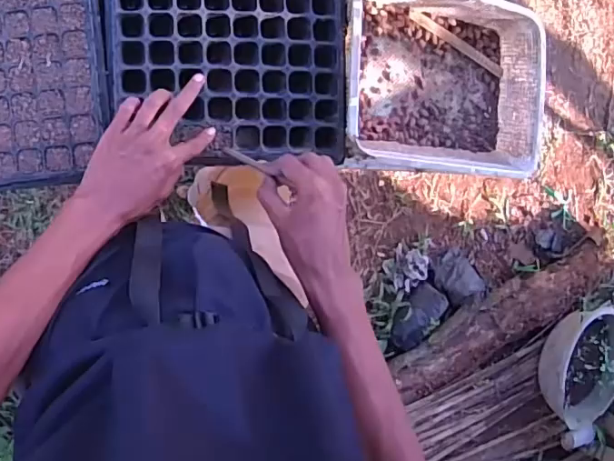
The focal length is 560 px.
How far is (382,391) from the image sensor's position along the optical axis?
18.97 inches

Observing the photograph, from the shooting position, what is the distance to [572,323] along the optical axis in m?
1.453

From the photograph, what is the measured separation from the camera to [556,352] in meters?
1.368

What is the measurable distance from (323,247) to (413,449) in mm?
198

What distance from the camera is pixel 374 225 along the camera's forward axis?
4.936ft

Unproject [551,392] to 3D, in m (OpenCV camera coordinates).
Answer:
(0.741, 0.431, 1.461)

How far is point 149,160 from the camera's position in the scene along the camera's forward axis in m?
0.517

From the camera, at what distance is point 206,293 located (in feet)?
1.400

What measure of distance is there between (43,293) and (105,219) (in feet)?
0.332

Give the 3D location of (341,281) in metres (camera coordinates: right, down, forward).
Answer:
(0.033, 0.046, 0.517)

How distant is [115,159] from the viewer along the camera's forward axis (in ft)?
1.665

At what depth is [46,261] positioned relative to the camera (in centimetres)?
42.6

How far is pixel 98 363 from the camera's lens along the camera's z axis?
0.346 meters

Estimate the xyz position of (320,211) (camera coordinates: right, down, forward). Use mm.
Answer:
(13, -17, 513)
